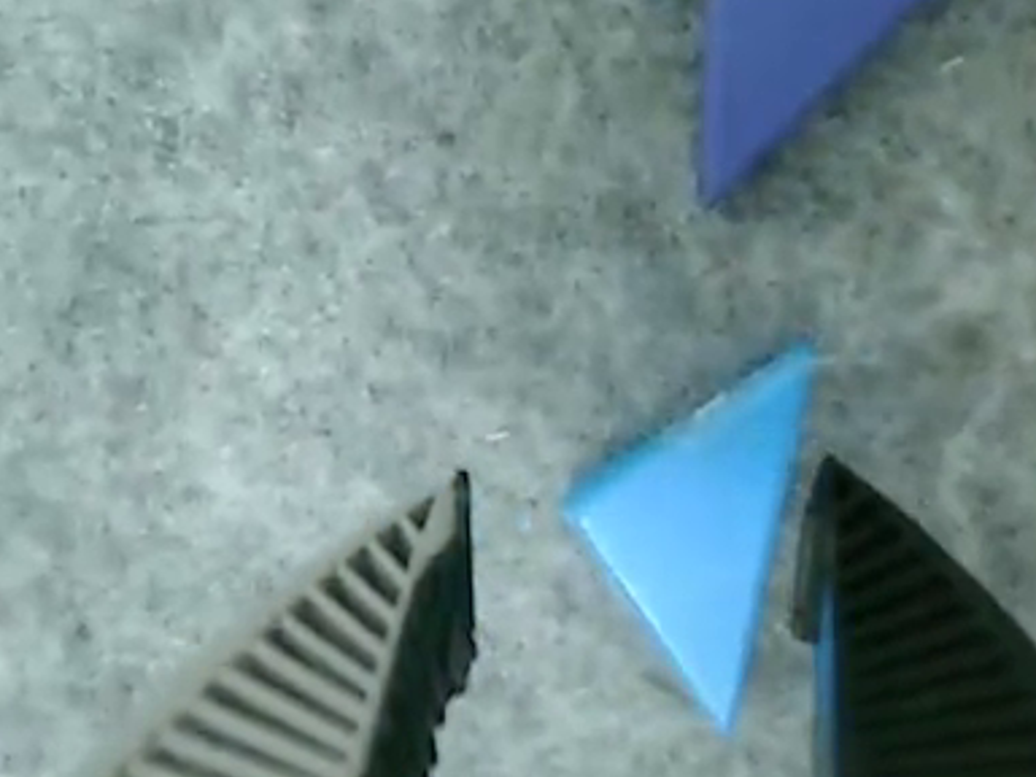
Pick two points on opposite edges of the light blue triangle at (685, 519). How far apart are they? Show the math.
True size ≈ 2.5 cm
Opposite edges: (570, 492), (775, 540)
Apparent size = √((775 - 570)² + (540 - 492)²) = 211 px
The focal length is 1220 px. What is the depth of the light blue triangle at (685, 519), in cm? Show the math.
Distance from the camera = focal length · true size / apparent size = 1220 · 2.5 / 211 = 14.5 cm
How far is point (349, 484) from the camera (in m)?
0.148
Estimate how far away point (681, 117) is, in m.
0.140
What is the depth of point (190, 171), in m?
0.141
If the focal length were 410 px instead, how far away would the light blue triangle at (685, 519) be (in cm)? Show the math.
Distance from the camera = focal length · true size / apparent size = 410 · 2.5 / 211 = 4.9 cm
